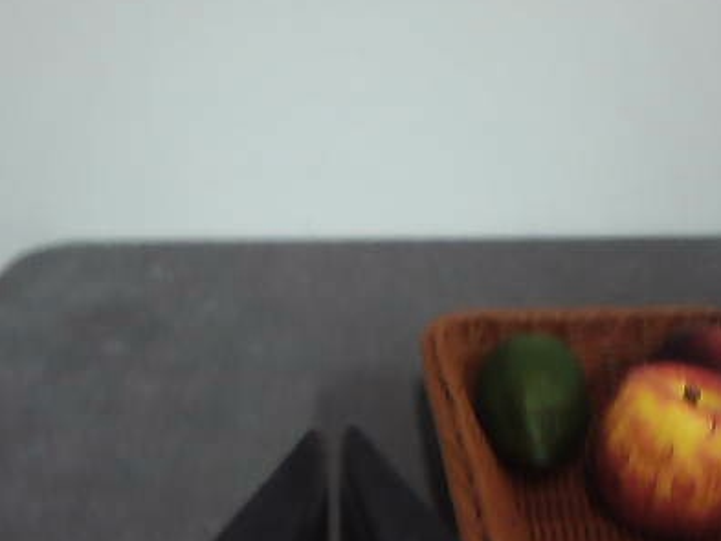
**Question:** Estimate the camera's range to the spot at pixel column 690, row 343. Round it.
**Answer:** 43 centimetres

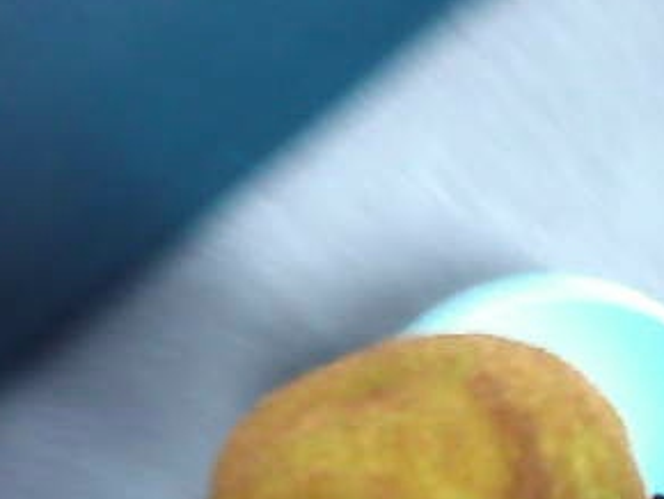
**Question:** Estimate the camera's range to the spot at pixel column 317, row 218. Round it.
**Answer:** 33 centimetres

